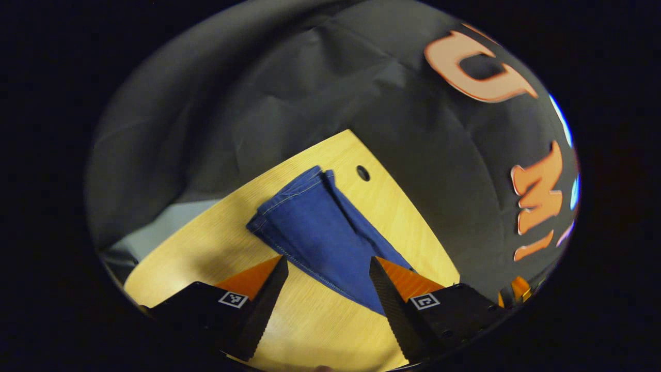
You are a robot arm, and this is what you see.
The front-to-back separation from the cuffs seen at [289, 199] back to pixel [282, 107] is 20 cm.
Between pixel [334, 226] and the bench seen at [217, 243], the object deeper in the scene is pixel [334, 226].
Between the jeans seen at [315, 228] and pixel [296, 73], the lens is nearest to the jeans seen at [315, 228].
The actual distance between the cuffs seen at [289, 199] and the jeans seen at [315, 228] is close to 7 cm.
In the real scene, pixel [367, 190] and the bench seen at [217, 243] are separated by 40 cm, point to point.
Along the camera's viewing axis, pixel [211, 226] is 19 cm out.
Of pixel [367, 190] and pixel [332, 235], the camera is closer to pixel [332, 235].
